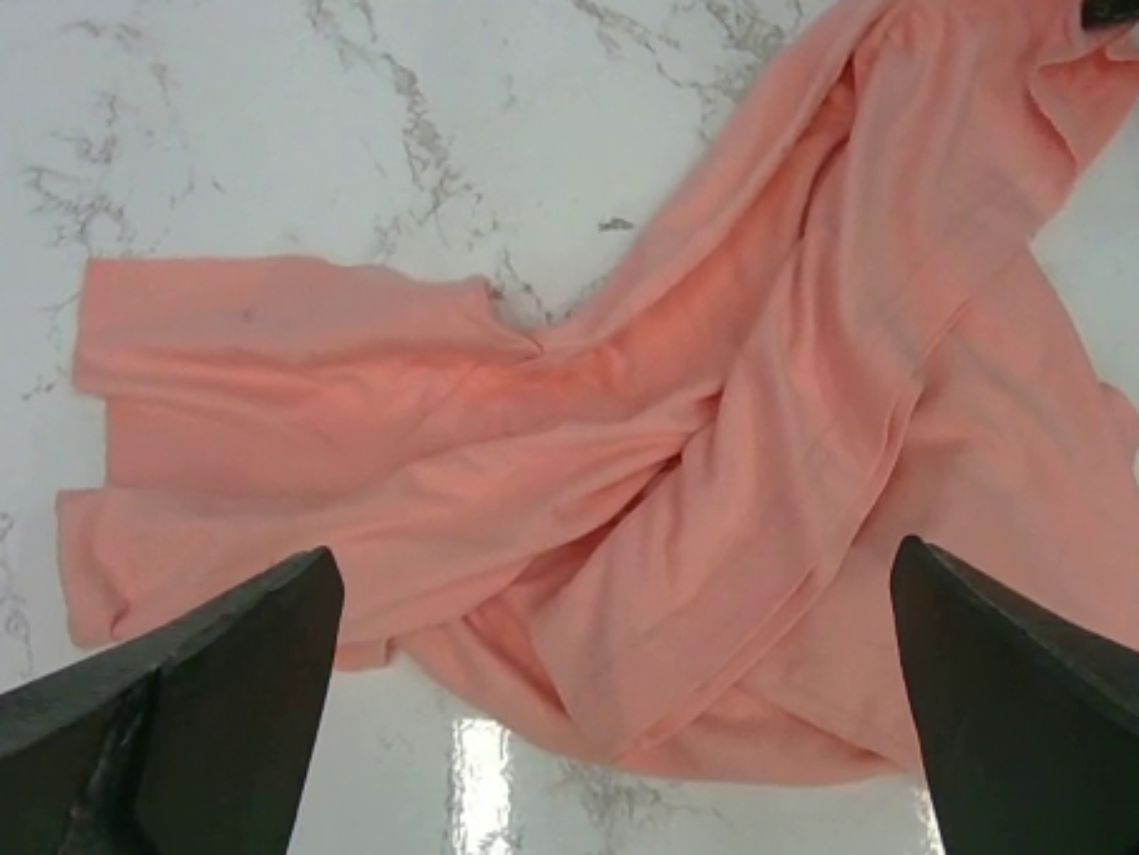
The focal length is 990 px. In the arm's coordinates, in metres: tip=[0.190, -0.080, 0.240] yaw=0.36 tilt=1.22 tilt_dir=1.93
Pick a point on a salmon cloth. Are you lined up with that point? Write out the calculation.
Salmon cloth: at (622, 521)
Where the gripper would land, going straight down: (628, 701)
Gap right in the picture ≈ -0.002 m
Gap up in the picture ≈ 0.066 m
Picture right, in the arm's axes = (cos(yaw), sin(yaw)) = (cos(0.36), sin(0.36)) = (0.936, 0.352)
Picture up, in the arm's axes = (-sin(yaw), cos(yaw)) = (-0.352, 0.936)
Move = gap right × picture right + gap up × picture up = -0.002 × (0.936, 0.352) + 0.066 × (-0.352, 0.936) = (-0.025, 0.061) m
Target = tip + move = (0.190, -0.080) + (-0.025, 0.061) = (0.165, -0.019) m
Distance to move = √((-0.025)² + 0.061²) = 0.066 m
Lined up (within 0.02 m)? 0.066 ≥ 0.02, so no
